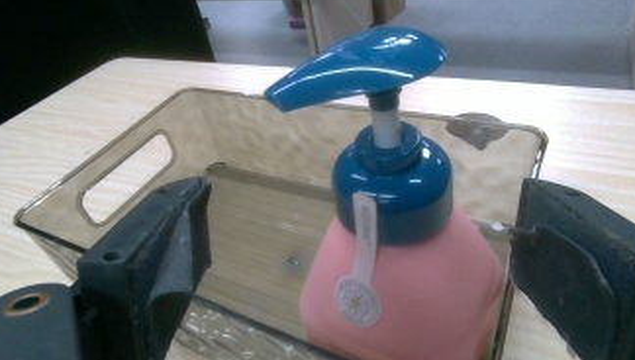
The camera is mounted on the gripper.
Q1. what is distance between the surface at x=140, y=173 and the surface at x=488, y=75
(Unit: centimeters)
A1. 155.3 cm

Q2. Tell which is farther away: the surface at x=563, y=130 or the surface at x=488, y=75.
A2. the surface at x=488, y=75

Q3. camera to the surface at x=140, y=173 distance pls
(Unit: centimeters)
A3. 39.7 cm

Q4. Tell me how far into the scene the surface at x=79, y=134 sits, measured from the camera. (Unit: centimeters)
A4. 47.7 cm

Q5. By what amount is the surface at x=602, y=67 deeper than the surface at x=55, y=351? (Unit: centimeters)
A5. 149.3 cm

